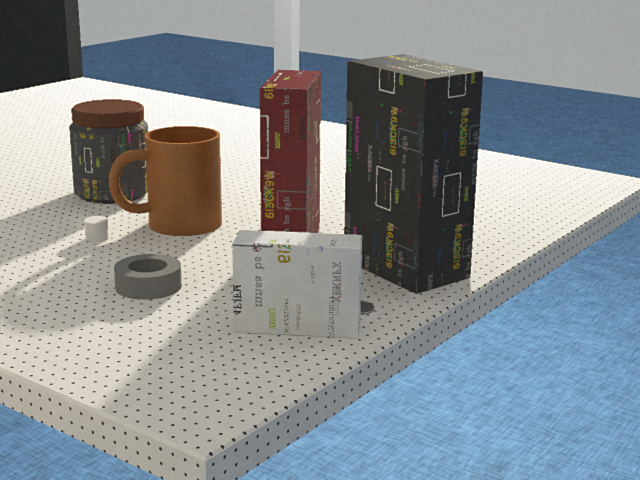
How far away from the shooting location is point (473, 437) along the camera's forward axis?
7.068 feet

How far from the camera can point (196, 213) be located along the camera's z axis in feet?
3.250

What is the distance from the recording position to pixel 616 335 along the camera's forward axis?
8.618ft

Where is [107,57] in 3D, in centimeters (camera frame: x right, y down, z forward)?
(-124.6, -107.0, 622.5)

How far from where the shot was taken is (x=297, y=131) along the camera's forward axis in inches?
35.13

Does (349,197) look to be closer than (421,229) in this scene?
No

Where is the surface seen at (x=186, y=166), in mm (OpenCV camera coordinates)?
(-122, -67, 973)

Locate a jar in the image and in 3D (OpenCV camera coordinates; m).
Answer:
(103, 144), at (-0.216, -0.095, 1.058)

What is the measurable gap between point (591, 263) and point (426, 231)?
7.724ft

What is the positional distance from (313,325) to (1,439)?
5.001 ft

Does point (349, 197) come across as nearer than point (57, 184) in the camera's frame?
Yes

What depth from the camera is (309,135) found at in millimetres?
907

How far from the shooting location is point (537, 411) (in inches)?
88.94

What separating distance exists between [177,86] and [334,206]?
4493 mm

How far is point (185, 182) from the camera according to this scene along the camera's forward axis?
978 mm

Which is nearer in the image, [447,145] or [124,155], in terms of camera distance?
[447,145]

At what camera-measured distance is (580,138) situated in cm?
450.3

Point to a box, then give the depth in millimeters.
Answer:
[297, 283], 774 millimeters

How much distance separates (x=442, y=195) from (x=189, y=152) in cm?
25.1
